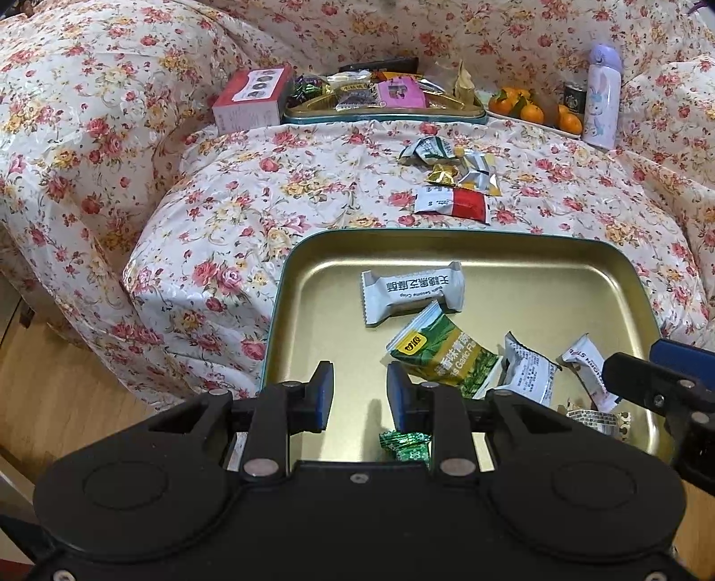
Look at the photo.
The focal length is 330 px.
[request] In terms of distance to the camera, which is greater: the point at (388, 566) or the point at (203, 305)?
[reply] The point at (203, 305)
[request] How far is the point at (330, 73) from me, looking through this camera?
[reply] 52.9 cm
[request] which of the point at (428, 388) and the point at (91, 261) does the camera see from farther away
[reply] The point at (91, 261)
[request] Could you check which is nearer to the camera, the point at (336, 81) or the point at (161, 69)?
[reply] The point at (161, 69)
